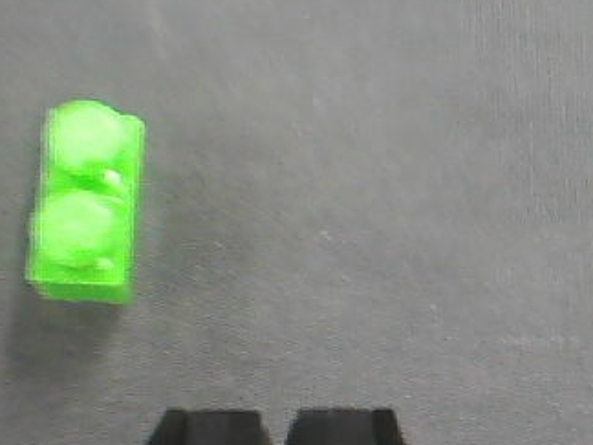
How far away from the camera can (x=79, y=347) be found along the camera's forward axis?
32.5cm

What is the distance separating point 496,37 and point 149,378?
0.198 metres

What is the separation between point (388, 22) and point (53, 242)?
0.171m

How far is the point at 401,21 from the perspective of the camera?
1.229 feet

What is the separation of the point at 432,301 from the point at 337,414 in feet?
0.793

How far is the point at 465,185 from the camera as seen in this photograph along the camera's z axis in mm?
358

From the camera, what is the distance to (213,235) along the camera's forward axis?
1.126 ft

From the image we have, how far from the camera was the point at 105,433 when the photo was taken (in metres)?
0.318

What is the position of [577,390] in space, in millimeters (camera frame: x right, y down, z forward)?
(104, 62, 340)

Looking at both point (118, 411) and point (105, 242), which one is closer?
point (105, 242)

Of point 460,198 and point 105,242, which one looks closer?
point 105,242

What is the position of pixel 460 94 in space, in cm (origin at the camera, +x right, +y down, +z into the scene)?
(6.6, -5.2, 36.8)

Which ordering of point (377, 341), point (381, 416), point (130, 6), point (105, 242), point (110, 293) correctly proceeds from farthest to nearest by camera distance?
point (130, 6), point (377, 341), point (110, 293), point (105, 242), point (381, 416)

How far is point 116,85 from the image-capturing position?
35.4cm

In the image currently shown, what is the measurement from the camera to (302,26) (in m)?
0.370

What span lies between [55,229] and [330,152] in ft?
0.387

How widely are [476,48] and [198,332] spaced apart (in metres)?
0.163

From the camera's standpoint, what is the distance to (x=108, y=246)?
0.956 ft

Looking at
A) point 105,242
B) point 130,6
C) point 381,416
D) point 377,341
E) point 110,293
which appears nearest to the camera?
point 381,416

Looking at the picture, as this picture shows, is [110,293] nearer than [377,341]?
Yes

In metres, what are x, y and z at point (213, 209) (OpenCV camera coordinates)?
(-0.032, -0.005, 0.346)

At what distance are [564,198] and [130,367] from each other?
0.592ft

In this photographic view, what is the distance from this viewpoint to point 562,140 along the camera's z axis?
368 mm
